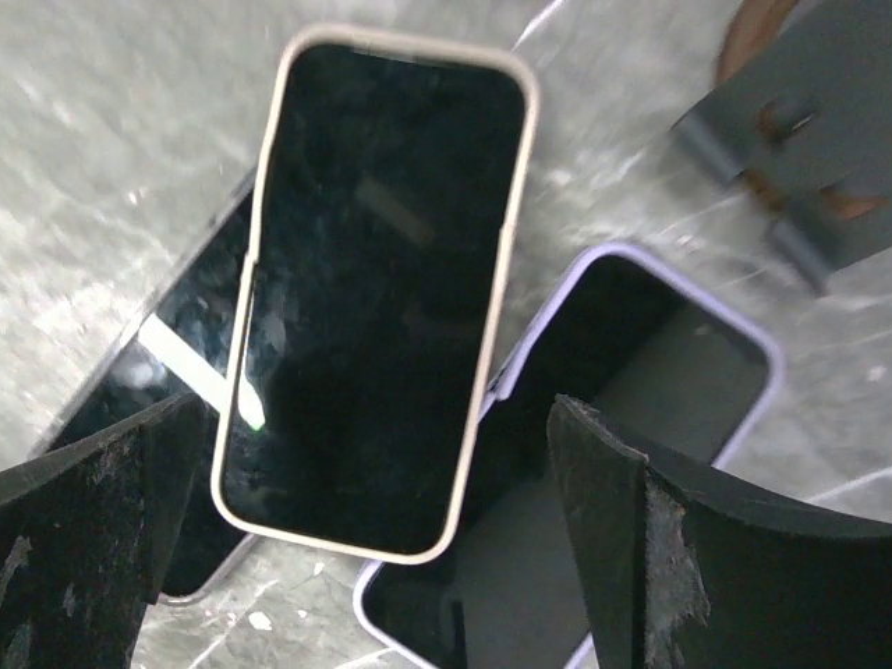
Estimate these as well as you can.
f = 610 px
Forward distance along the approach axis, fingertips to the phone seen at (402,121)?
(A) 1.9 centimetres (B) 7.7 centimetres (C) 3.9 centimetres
(B) 7.7 centimetres
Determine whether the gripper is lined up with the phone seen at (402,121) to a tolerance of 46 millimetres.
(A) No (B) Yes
(B) Yes
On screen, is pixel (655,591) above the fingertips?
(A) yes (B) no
(B) no
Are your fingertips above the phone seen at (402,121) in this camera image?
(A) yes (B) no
(B) no
